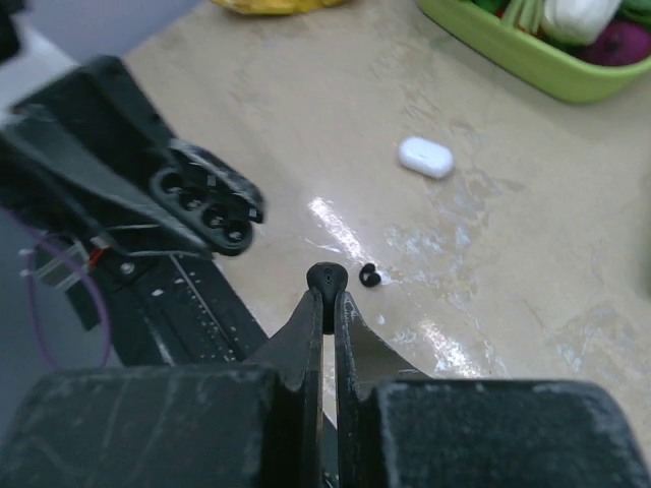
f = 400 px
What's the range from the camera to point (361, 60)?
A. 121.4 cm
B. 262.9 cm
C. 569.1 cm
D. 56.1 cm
D

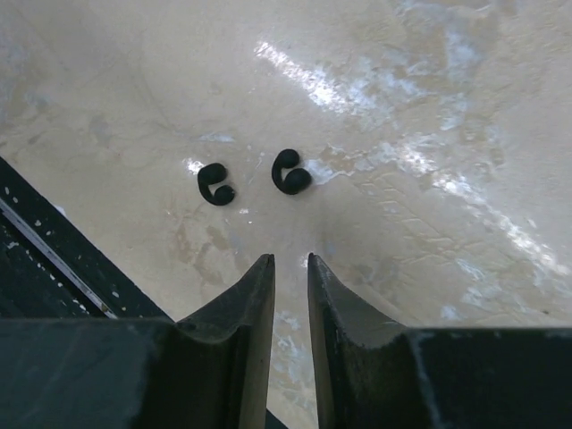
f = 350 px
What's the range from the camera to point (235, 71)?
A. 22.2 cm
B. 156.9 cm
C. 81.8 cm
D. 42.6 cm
A

